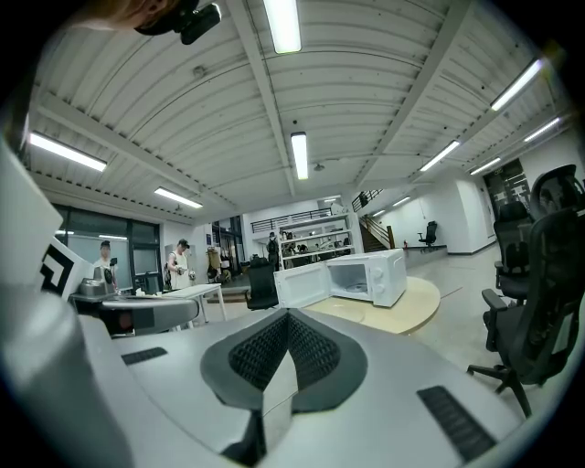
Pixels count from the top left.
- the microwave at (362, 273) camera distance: 0.95m
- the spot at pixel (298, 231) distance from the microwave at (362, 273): 3.25m
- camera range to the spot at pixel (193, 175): 2.28m
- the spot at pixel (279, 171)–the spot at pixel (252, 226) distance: 2.54m
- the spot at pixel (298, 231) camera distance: 4.15m
